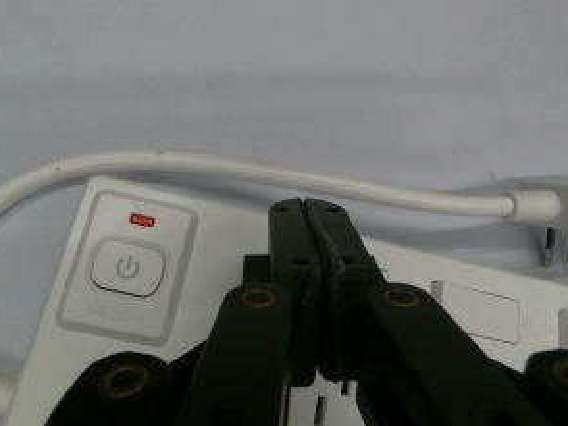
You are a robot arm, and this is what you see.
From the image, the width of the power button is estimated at 0.017 meters.
